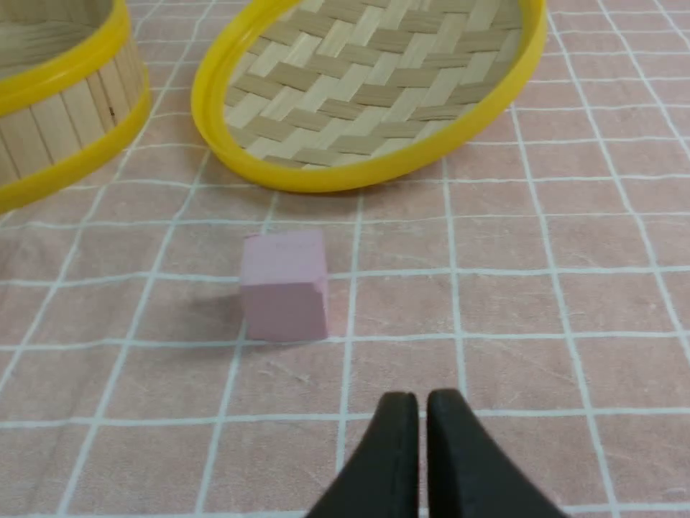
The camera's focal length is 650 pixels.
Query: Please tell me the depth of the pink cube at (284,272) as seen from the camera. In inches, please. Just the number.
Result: 10.6
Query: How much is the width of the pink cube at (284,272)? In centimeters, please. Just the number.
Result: 3.5
